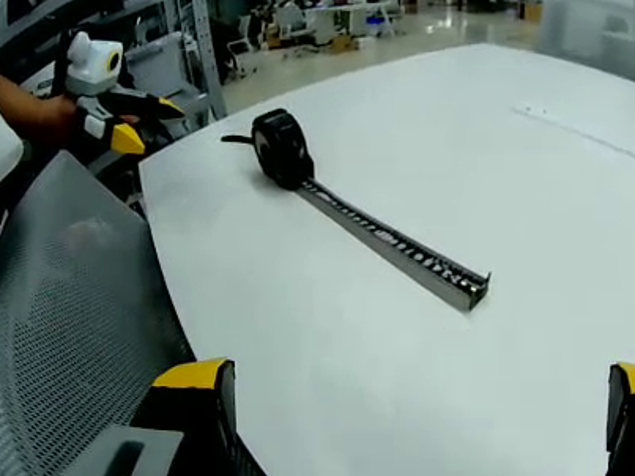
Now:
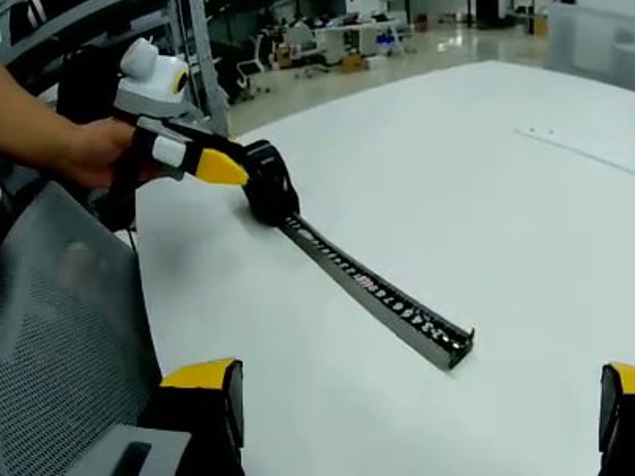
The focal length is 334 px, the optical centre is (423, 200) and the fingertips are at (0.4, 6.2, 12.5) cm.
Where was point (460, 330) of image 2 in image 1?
[477, 276]
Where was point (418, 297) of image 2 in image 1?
[435, 249]
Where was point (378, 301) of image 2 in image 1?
[399, 253]
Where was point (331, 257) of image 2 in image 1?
[350, 216]
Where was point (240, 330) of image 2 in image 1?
[261, 282]
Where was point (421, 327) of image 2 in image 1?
[441, 273]
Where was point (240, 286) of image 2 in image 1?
[256, 243]
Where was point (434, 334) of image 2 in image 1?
[453, 280]
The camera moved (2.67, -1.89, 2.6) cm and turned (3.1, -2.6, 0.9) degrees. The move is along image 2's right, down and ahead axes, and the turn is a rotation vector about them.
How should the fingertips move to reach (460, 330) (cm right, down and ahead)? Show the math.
Match in image 1: (477, 276)
Lens distortion: too large to triangulate
Depth by eye ≈ 21.8 cm
Right of the camera ≈ 2.6 cm
Down from the camera ≈ 9.0 cm
From the fingertips = (right, down, depth) − fingertips = (2.6, 9.0, 21.8) − (0.4, 6.2, 12.5) = (2.2, 2.8, 9.3) cm
Between the fingers? no
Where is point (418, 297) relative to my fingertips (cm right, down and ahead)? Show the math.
Match in image 1: (435, 249)
Lens distortion: small
Corrected for the turn = (435, 249) rotated by (-3.1, 2.6, -0.9) degrees = (451, 267)
Shift in x = 451 − 418 = 33 px
Pixels from centre = 451 − 423 = 28 px
Depth = (focal length × move right − pixels from centre × move ahead) ÷ shift = (334 × 2.67 − 28 × 2.6) ÷ 33 = (891.78 − 72.8) ÷ 33 = 818.98 ÷ 33 = 24.8 cm
Right of the camera ≈ -0.4 cm
Down from the camera ≈ 7.4 cm
From the fingertips = (right, down, depth) − fingertips = (-0.4, 7.4, 24.8) − (0.4, 6.2, 12.5) = (-0.8, 1.2, 12.3) cm
Between the fingers? no
